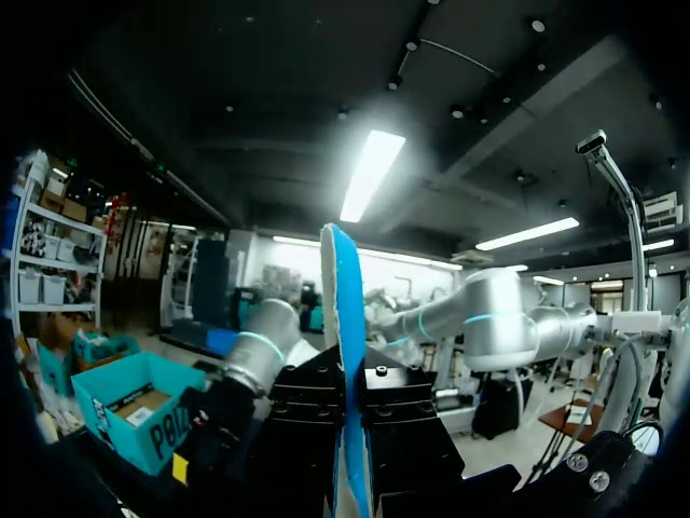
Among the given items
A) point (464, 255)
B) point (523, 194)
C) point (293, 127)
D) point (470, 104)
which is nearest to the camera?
point (470, 104)

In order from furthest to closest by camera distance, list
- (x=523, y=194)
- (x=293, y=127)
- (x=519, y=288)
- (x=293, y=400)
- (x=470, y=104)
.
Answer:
(x=523, y=194) > (x=293, y=127) > (x=470, y=104) > (x=519, y=288) > (x=293, y=400)

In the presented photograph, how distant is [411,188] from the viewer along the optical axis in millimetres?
3289

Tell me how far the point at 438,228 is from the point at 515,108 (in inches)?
132.85

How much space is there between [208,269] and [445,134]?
2.798 metres

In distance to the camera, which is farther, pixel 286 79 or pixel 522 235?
pixel 522 235

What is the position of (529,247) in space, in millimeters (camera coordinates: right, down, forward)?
(4171, -422, 4144)

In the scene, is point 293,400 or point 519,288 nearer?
point 293,400

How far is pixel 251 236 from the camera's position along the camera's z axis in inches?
193.76

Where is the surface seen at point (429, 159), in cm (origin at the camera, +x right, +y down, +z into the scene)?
(102.0, -139.9, 264.4)

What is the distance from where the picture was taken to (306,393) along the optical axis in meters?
0.072

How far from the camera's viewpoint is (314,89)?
5.922 ft

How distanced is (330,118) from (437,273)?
4.129 metres

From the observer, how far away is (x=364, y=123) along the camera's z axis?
2.268 m

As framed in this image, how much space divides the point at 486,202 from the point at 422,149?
1.449 meters

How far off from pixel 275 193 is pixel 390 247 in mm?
2658

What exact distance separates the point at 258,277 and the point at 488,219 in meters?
4.946

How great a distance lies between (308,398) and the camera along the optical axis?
0.234ft

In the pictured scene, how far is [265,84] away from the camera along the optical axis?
67.18 inches

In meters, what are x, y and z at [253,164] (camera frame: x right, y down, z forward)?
(-1.606, -1.653, 3.223)

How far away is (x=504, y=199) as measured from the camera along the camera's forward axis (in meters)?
2.762

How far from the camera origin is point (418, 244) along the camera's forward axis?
494.9 centimetres

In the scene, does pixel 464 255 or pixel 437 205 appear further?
pixel 464 255
